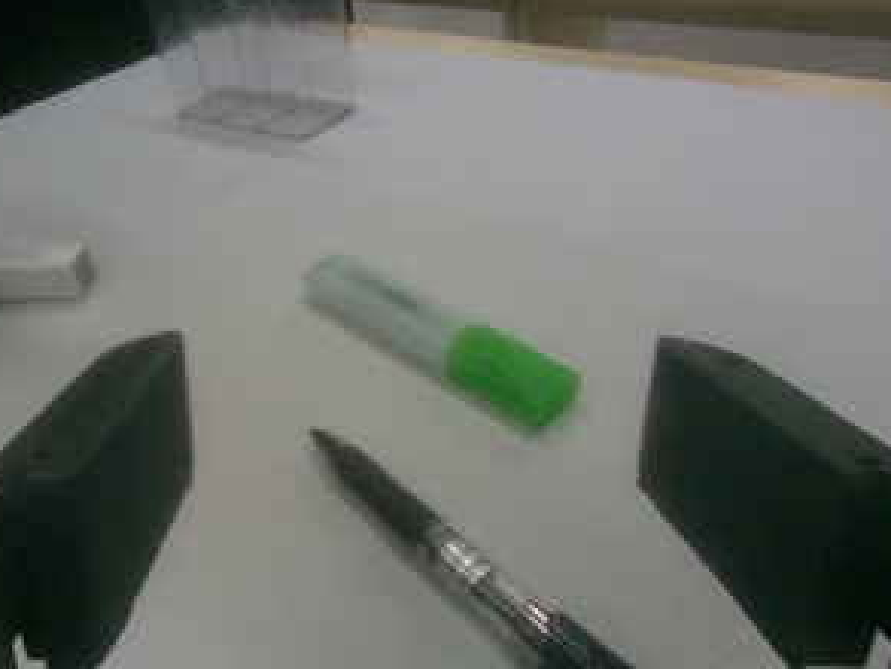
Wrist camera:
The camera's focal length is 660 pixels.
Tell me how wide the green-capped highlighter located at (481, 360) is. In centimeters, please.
around 2.3 cm
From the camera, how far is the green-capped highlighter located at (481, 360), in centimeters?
around 22.4 cm
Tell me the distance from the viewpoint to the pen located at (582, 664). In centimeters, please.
around 14.8 cm
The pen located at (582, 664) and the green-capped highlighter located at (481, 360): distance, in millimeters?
around 100 mm
